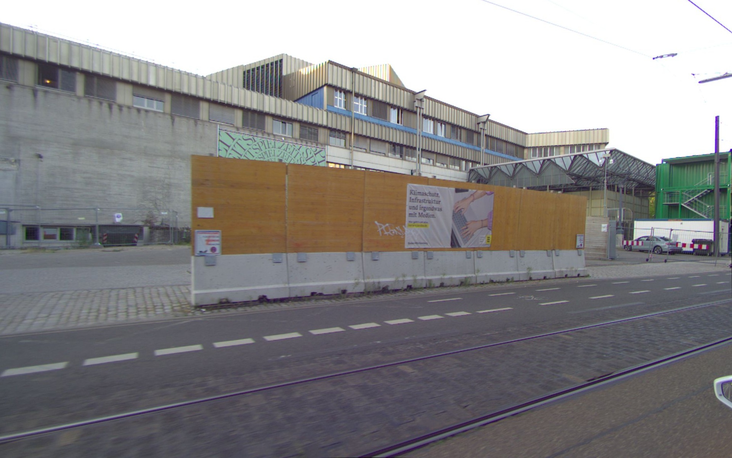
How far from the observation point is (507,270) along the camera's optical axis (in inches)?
488

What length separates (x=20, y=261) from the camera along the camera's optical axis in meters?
12.5

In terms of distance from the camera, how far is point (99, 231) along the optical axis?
1952 cm

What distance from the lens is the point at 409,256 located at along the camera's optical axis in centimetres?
1043

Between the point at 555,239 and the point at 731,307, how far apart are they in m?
6.10

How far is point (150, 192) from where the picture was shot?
24994mm

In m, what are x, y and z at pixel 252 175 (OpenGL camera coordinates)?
(-2.57, 1.20, -8.33)

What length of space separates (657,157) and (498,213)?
34131 millimetres

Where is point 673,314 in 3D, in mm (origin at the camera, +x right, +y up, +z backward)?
(5849, -1522, -7196)

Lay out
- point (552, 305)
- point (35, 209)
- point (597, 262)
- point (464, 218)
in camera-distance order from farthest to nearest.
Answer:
1. point (35, 209)
2. point (597, 262)
3. point (464, 218)
4. point (552, 305)

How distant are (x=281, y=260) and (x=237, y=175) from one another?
206 centimetres

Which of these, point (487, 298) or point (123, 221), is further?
point (123, 221)

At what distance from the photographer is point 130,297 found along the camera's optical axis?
795 cm

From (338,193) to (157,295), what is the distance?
4639mm

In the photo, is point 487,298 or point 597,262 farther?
point 597,262

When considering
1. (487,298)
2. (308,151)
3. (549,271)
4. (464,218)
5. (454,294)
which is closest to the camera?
(487,298)

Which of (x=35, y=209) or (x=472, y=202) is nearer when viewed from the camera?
(x=472, y=202)

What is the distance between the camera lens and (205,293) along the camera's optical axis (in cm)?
770

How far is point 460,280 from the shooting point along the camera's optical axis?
1129 cm

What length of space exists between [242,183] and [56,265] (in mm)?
8538

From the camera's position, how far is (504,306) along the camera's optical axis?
25.3 feet

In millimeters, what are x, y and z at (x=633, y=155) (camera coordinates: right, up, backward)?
(26032, 7179, -36989)

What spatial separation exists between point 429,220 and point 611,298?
4.82 m
